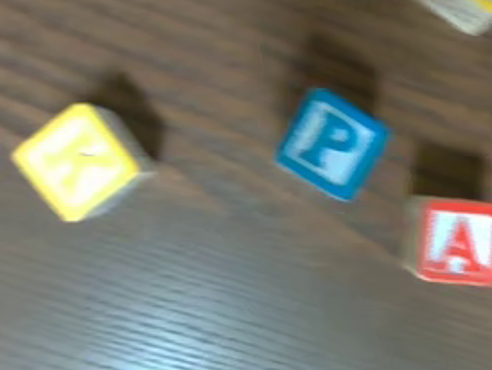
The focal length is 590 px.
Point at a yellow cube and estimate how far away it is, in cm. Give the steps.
Pixel: (83, 160)
Edge pixels: (50, 121), (114, 201)
Apparent size = √((114 - 50)² + (201 - 121)²) = 102 px
Real size ≈ 3.4 cm
Distance from the camera = focal length · real size / apparent size = 590 · 3.4 / 102 = 19.7 cm
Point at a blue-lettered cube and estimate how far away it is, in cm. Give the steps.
Pixel: (334, 142)
Edge pixels: (294, 122), (370, 167)
Apparent size = √((370 - 294)² + (167 - 122)²) = 88 px
Real size ≈ 3.0 cm
Distance from the camera = focal length · real size / apparent size = 590 · 3.0 / 88 = 20.1 cm
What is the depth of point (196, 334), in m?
0.235
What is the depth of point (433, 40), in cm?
23.1
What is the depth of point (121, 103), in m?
0.225
